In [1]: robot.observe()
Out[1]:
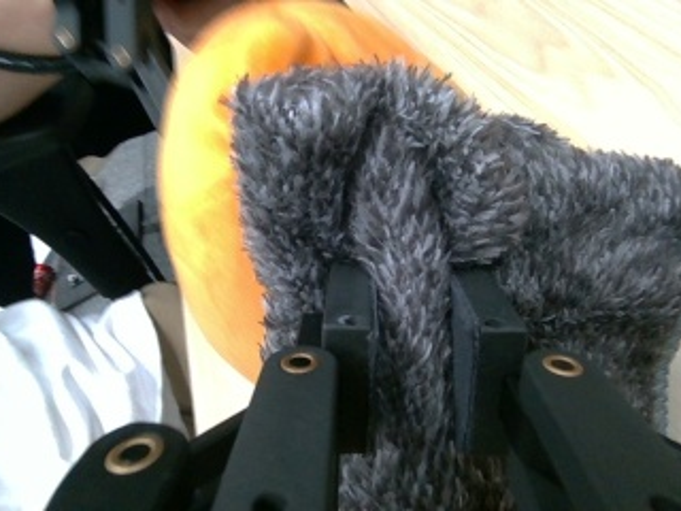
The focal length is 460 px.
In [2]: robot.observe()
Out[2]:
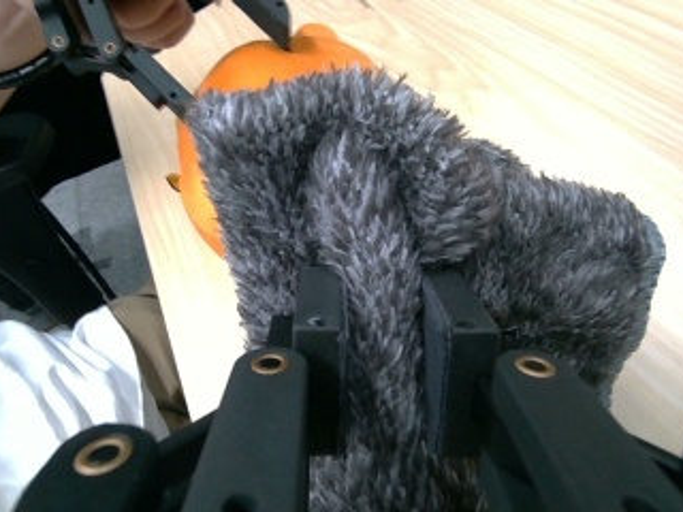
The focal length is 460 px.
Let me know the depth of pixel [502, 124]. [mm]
291 mm
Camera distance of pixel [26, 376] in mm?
345 mm
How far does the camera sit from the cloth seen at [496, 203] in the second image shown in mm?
94 mm
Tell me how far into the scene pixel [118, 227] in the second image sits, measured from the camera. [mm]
1525 mm
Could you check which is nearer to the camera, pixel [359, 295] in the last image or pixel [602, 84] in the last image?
pixel [359, 295] in the last image
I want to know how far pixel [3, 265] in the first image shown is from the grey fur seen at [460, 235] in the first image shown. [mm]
1334 mm
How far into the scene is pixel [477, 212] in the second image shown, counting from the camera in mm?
91 mm
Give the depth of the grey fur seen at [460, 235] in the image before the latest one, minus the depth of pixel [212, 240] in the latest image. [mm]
-145 mm
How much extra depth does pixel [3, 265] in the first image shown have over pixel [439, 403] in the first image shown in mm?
1048 mm
